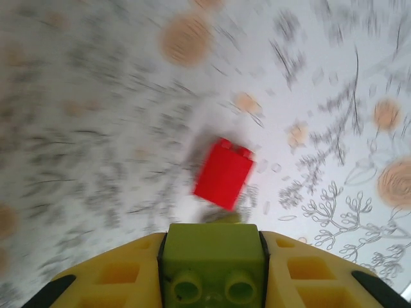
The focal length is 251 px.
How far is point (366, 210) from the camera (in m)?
0.195
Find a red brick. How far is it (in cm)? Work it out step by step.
Position in the image: (224, 174)
Endpoints: (203, 163), (245, 183)
Span in pixels = sqrt((245 - 203)**2 + (183 - 163)**2) = 47 px
Physical span ~ 3.1 cm
Depth = focal length * physical span / span in pixels = 251 * 3.1 / 47 = 16.6 cm
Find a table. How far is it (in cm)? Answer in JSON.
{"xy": [97, 128], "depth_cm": 20.4}
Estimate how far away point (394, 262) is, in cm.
19.8
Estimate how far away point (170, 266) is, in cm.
7.5
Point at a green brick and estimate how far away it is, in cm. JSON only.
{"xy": [211, 252], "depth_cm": 7.8}
